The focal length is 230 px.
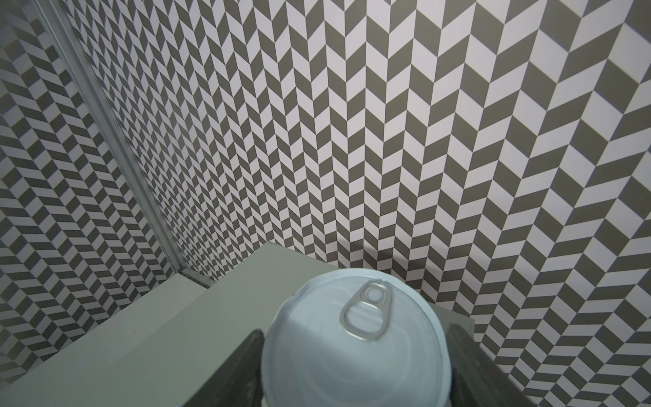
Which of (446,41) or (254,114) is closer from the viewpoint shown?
(446,41)

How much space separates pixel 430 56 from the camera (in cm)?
21.1

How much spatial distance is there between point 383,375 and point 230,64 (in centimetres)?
38.7

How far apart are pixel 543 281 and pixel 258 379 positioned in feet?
1.012

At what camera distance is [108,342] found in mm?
523

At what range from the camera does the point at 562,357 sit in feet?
0.931

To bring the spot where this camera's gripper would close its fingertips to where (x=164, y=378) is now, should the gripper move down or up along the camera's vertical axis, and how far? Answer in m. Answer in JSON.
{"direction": "down", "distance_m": 0.044}

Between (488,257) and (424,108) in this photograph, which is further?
(488,257)

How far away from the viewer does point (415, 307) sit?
95 mm

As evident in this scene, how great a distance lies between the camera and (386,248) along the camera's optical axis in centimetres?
34.2

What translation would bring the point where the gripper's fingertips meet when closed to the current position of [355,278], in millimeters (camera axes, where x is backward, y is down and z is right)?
(-13, -21, 7)

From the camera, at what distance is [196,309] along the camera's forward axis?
0.580ft

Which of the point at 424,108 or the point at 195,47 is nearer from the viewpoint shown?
the point at 424,108

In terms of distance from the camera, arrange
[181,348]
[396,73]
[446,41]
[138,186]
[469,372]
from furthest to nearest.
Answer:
[138,186], [396,73], [446,41], [181,348], [469,372]

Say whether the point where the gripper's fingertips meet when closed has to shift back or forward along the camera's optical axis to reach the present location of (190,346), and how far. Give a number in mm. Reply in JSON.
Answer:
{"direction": "forward", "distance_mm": 59}

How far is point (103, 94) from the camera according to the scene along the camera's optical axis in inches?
20.18

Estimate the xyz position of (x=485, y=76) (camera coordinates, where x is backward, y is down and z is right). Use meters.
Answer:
(-0.199, -0.113, 0.124)

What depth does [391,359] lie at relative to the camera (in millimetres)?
81

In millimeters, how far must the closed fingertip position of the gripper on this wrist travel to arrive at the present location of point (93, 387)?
164

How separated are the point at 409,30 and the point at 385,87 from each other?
0.048 m

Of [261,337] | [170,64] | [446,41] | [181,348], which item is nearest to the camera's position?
[261,337]

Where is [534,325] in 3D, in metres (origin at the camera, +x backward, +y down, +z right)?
(-0.283, 0.132, 0.238)

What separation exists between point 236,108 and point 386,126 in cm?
24.0

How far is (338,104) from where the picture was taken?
0.890ft

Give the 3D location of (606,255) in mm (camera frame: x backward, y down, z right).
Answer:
(-218, 38, 254)

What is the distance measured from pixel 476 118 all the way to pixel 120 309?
93.3 cm

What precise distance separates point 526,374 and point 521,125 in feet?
1.064
